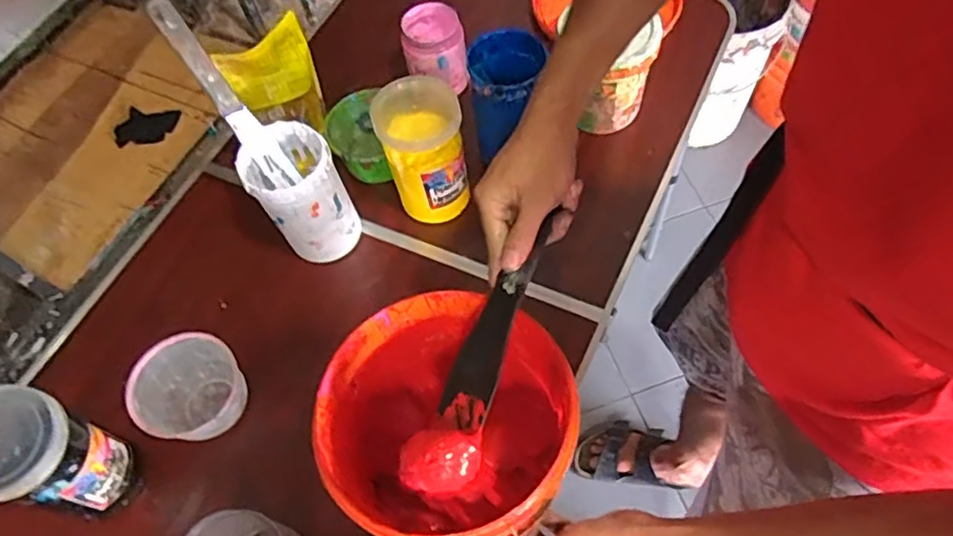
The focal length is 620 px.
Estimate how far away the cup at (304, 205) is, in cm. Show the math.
Edge pixels: (263, 127), (357, 245)
Actual size: about 18.0 cm
Size in pixels = sqrt((357 - 263)^2 + (245 - 127)^2) = 151 px
Depth = focal length * actual size / size in pixels = 620 * 18.0 / 151 = 73.9 cm
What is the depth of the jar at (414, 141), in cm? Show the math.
Edge pixels: (403, 77), (451, 220)
Actual size: about 18.5 cm
Size in pixels = sqrt((451 - 403)^2 + (220 - 77)^2) = 151 px
Depth = focal length * actual size / size in pixels = 620 * 18.5 / 151 = 76.0 cm
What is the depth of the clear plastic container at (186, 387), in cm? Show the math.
Edge pixels: (124, 387), (248, 387)
Actual size: about 13.7 cm
Size in pixels = 248 - 124 = 124 px
Depth = focal length * actual size / size in pixels = 620 * 13.7 / 124 = 68.5 cm
